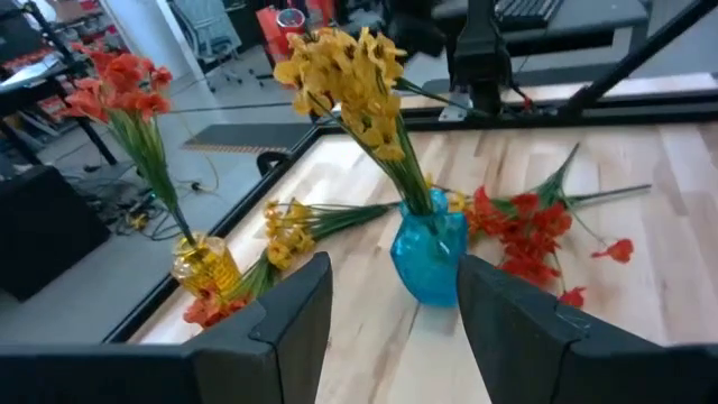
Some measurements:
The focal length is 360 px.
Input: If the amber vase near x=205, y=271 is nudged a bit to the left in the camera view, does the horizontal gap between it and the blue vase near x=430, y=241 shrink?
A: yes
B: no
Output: B
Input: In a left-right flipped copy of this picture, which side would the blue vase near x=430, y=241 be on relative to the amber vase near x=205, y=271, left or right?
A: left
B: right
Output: A
